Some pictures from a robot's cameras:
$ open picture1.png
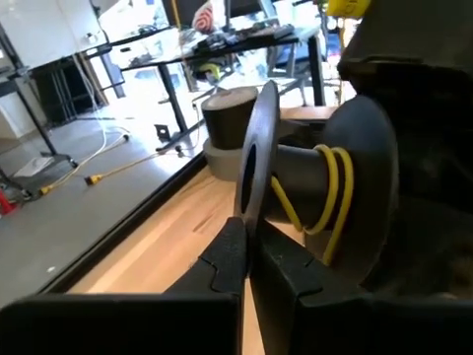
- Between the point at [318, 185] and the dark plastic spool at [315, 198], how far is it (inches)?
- 0.2 in
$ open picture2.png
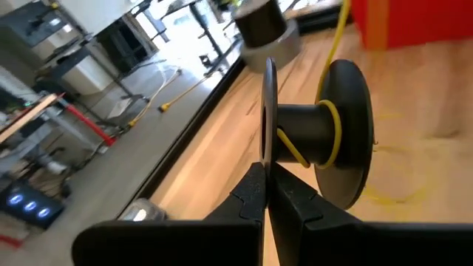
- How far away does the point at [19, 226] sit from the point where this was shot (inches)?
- 86.0 in
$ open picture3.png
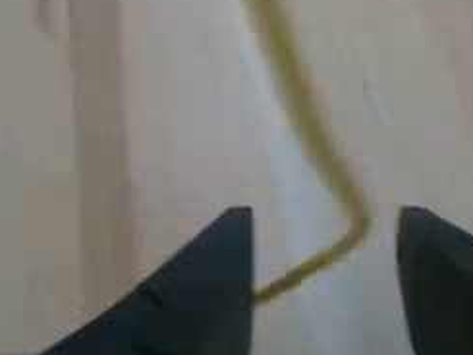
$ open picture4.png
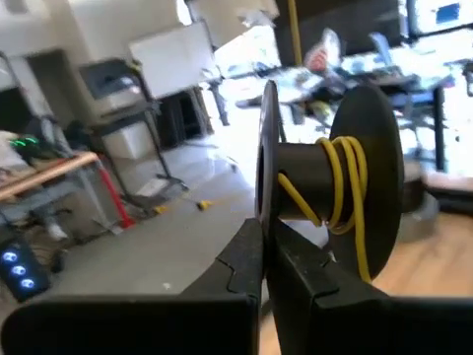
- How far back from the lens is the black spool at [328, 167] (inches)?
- 4.7 in
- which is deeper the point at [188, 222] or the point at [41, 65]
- The point at [41, 65]
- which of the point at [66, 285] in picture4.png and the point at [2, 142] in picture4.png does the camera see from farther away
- The point at [2, 142] in picture4.png
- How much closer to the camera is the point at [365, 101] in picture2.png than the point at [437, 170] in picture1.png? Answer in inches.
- 1.3 in
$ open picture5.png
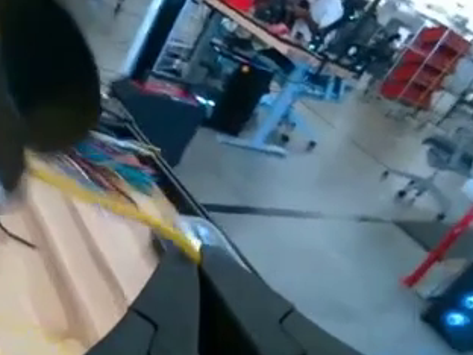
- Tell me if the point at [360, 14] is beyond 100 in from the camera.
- Yes
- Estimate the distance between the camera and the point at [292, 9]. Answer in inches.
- 139.6 in
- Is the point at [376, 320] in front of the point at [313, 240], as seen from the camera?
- Yes
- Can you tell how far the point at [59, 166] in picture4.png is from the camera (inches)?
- 101.4 in
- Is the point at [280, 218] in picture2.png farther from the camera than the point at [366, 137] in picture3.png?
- No
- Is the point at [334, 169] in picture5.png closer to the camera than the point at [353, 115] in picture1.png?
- No
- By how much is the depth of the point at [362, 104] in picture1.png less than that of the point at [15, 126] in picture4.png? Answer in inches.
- 110.1 in
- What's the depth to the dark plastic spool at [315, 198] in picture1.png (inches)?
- 4.9 in
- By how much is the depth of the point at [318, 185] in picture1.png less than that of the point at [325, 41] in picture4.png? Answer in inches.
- 98.0 in
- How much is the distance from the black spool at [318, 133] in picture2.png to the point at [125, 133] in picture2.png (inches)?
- 115.2 in
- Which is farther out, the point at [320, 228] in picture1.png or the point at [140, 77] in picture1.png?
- The point at [140, 77] in picture1.png
